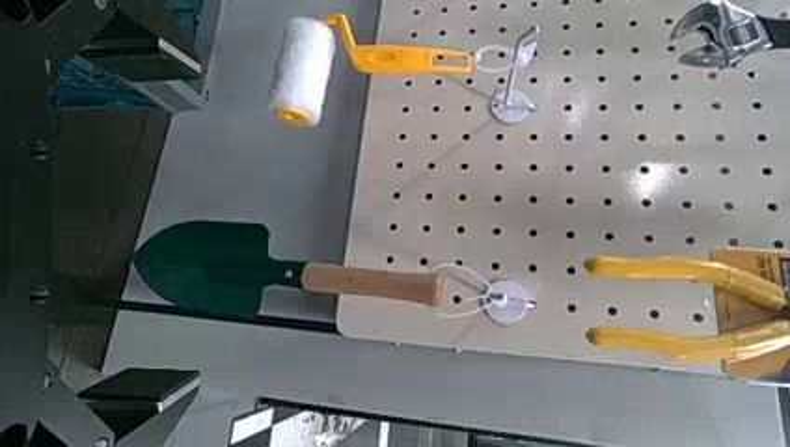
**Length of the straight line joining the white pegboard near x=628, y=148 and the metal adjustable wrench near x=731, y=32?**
I get 4.0in.

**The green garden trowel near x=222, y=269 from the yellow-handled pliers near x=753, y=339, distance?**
It comes to 12.0in.

